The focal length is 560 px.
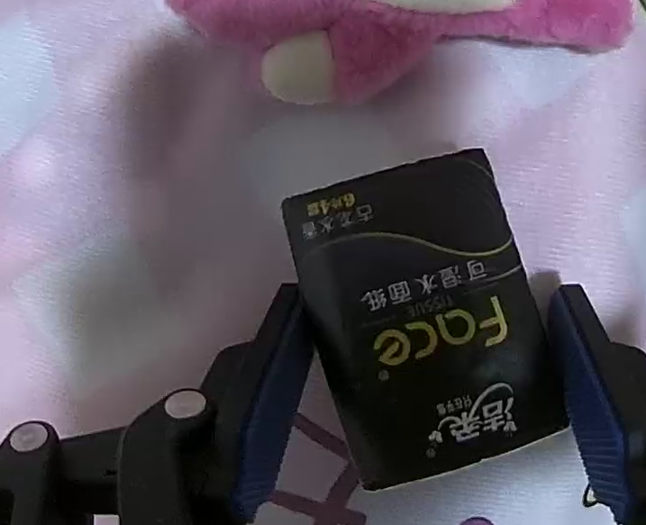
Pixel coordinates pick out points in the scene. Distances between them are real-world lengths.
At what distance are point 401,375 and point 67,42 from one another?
12.3 cm

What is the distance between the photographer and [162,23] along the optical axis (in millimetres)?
136

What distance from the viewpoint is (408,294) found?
108mm

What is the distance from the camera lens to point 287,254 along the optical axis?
133mm

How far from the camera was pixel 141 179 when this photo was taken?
0.136m

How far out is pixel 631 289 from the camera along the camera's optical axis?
12.9 centimetres

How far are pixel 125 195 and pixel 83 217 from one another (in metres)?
0.013

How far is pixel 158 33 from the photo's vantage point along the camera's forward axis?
13.6 centimetres

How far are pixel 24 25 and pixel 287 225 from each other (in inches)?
4.05

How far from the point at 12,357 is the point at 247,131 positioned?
0.089 m

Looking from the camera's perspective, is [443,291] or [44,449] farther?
[443,291]

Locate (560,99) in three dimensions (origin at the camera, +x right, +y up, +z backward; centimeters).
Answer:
(6.1, 4.2, -13.1)

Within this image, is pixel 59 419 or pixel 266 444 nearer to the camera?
pixel 266 444

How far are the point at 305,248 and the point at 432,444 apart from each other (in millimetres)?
47

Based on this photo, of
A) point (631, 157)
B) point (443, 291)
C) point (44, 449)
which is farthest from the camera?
point (631, 157)

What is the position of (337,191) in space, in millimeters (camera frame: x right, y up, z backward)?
(3, 14, -113)

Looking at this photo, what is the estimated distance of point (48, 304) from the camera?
5.29 inches

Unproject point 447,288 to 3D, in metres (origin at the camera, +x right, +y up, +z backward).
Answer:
(0.024, -0.005, -0.107)

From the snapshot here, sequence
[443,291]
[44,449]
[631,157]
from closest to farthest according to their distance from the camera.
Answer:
[44,449], [443,291], [631,157]

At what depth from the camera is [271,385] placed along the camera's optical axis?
3.76 inches

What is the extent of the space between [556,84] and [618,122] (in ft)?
0.066

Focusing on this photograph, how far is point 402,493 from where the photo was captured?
127mm

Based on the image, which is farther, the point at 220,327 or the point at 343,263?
the point at 220,327
